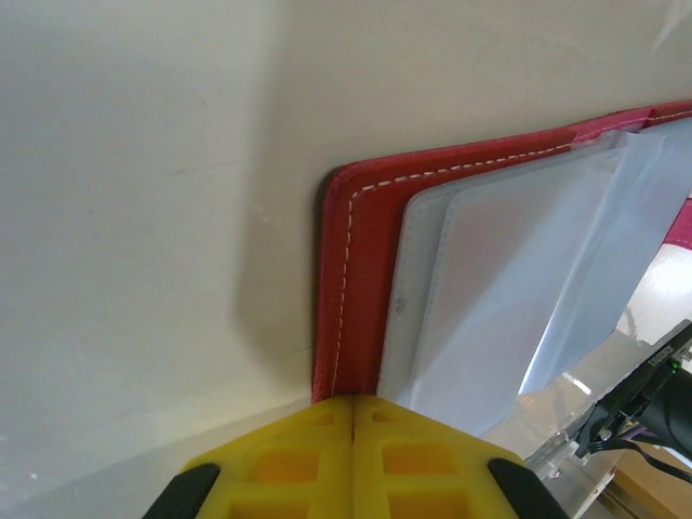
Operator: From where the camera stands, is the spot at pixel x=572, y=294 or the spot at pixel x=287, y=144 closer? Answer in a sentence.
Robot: It's the spot at pixel x=287, y=144.
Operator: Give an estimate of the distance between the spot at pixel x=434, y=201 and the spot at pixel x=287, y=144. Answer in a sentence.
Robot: I get 28 millimeters.
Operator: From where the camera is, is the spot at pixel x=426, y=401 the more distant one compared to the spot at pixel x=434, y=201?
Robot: Yep
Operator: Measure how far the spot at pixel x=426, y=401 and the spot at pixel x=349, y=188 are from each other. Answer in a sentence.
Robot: The distance is about 66 millimeters.
